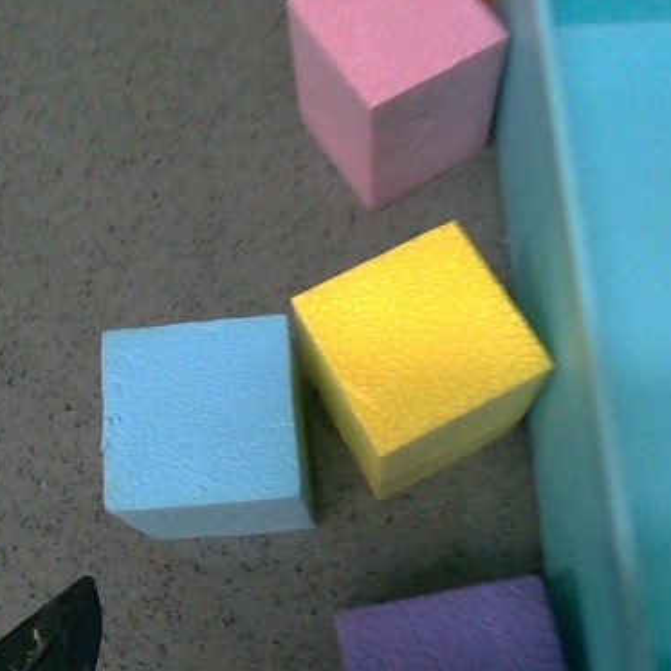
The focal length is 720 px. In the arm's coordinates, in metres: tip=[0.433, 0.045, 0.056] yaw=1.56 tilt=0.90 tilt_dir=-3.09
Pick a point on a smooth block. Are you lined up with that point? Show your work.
Smooth block: pixel (204, 453)
Where the gripper would land if it went straight down: (379, 652)
Gap right in the image ≈ -0.050 m
Gap up in the image ≈ 0.056 m
Image right, in the arm's axes = (cos(yaw), sin(yaw)) = (cos(1.56), sin(1.56)) = (0.011, 1.000)
Image up, in the arm's axes = (-sin(yaw), cos(yaw)) = (-1.000, 0.011)
Move = gap right · image right + gap up · image up = -0.050 · (0.011, 1.000) + 0.056 · (-1.000, 0.011) = (-0.057, -0.049) m
Target = tip + move = (0.433, 0.045) + (-0.057, -0.049) = (0.376, -0.004) m
Length of the move = √((-0.057)² + (-0.049)²) = 0.075 m
Lined up (within 0.02 m)? 0.075 ≥ 0.02, so no
